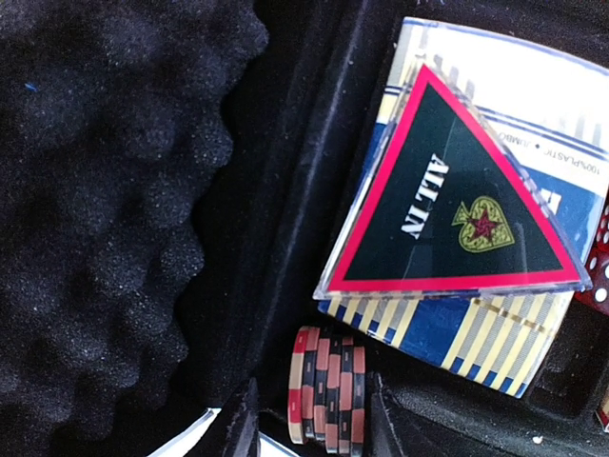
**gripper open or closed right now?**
The gripper looks open, with a gap between its two black fingers.

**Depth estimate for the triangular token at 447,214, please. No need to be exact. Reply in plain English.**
Approximately 7 centimetres.

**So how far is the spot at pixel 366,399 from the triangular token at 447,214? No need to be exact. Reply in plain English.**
Roughly 6 centimetres.

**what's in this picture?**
A black foam-lined case holds a triangular "ALL IN" marker on top of a striped card pack, with a row of poker chips near the gripper fingers and some red dice at the right edge.

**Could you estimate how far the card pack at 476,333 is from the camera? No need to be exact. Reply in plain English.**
The card pack at 476,333 sits about 7 centimetres away.

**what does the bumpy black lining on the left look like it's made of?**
Black foam

